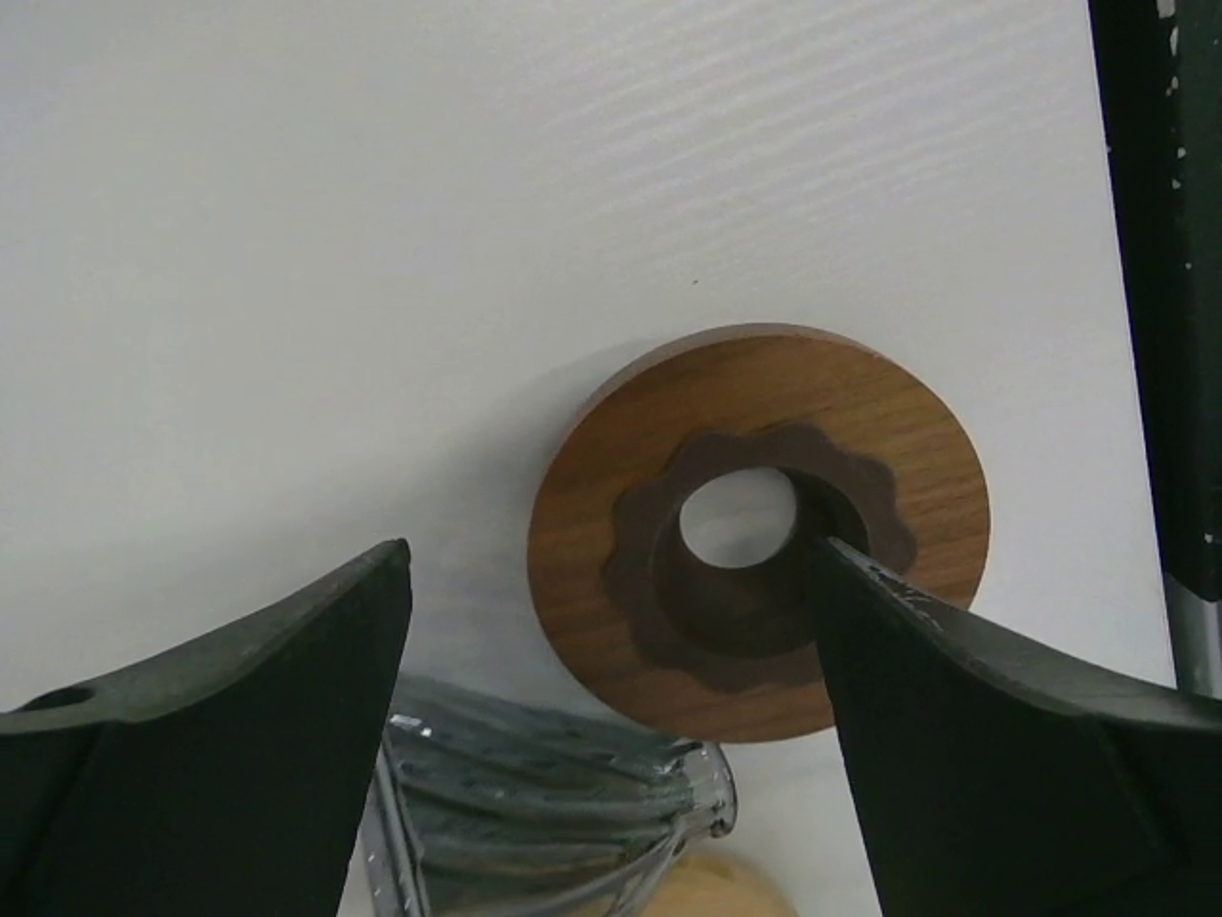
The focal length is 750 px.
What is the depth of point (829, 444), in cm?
16.0
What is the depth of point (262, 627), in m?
0.098
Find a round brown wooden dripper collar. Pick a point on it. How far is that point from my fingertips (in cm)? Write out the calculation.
Where the fingertips would meet: pixel (608, 553), depth ~ 14.9 cm
Round brown wooden dripper collar: pixel (732, 625), depth ~ 17.8 cm
Forward = object depth - fingertip depth = 17.8 - 14.9 = 2.9 cm
Right of the fingertips ~ 2.9 cm
Down from the fingertips ~ 2.1 cm
Total distance = sqrt(forward**2 + right**2 + down**2) = sqrt(2.9**2 + 2.9**2 + 2.1**2) = 4.6 cm
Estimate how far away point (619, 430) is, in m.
0.153
